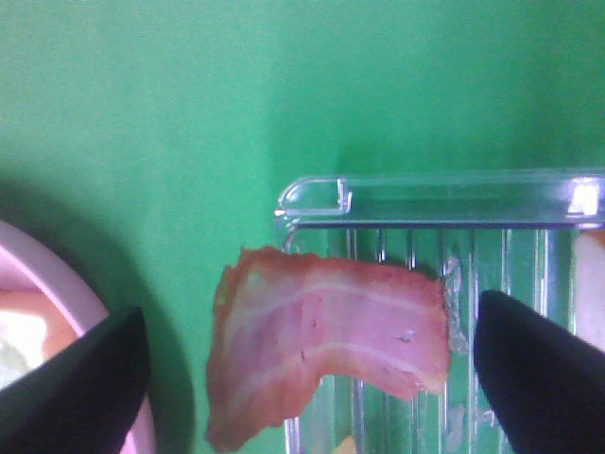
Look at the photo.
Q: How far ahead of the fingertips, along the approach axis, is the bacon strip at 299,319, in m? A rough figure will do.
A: Close to 0.02 meters.
